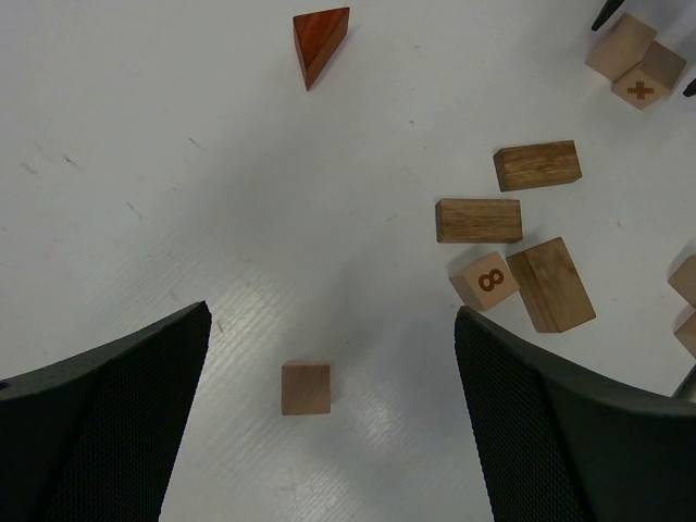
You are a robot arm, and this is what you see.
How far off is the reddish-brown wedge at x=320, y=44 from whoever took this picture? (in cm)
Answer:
29.7 centimetres
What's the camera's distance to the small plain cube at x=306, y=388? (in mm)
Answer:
263 millimetres
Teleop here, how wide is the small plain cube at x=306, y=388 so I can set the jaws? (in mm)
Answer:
31 millimetres
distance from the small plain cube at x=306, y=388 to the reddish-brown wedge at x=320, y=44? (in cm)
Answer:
23.4 centimetres
